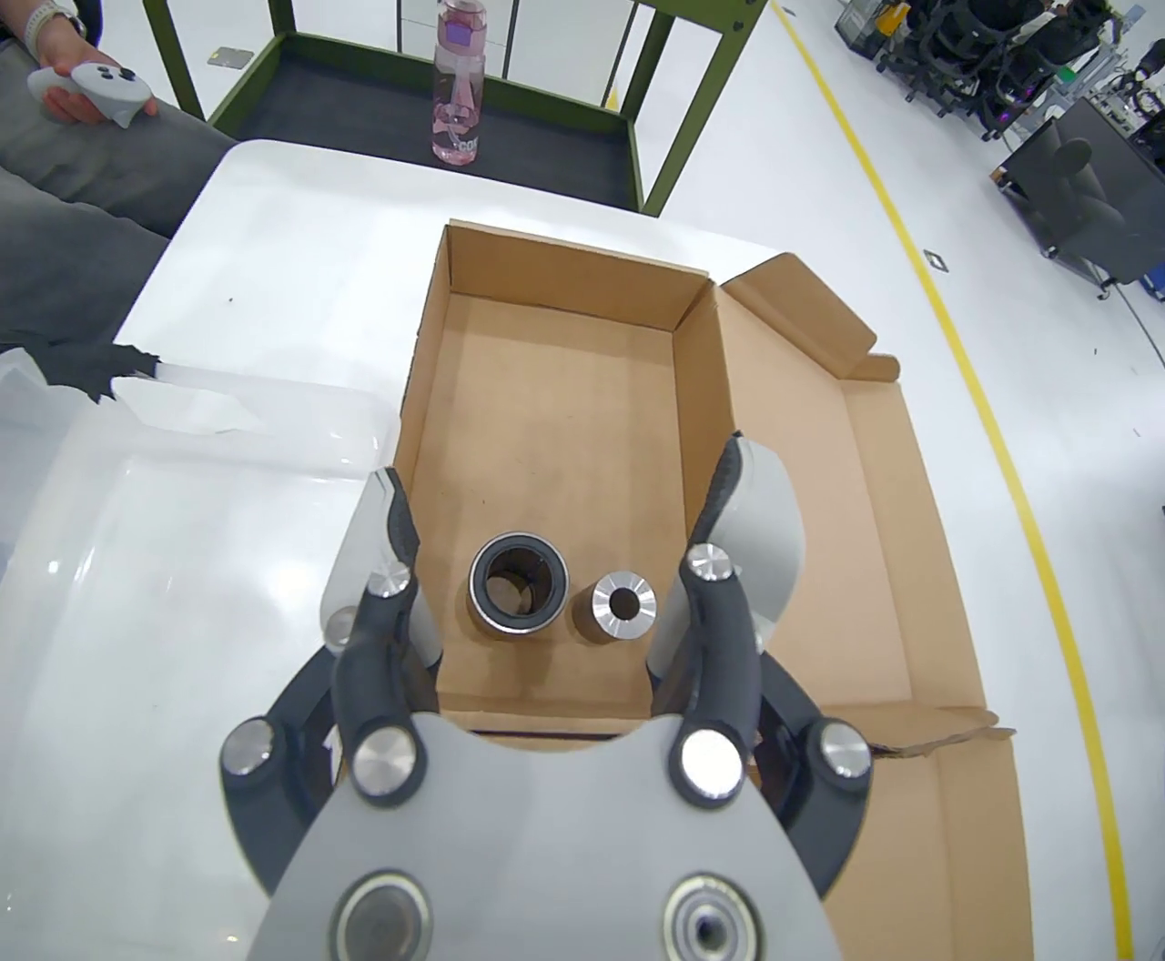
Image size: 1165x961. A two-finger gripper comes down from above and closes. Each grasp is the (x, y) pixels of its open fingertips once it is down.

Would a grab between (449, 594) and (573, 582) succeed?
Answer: Yes

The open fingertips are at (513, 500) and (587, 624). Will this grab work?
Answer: No

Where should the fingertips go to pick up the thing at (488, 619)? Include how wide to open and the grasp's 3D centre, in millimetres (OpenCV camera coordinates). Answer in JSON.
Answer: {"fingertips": [[471, 536], [554, 638]], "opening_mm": 74, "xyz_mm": [-33, 70, 248]}

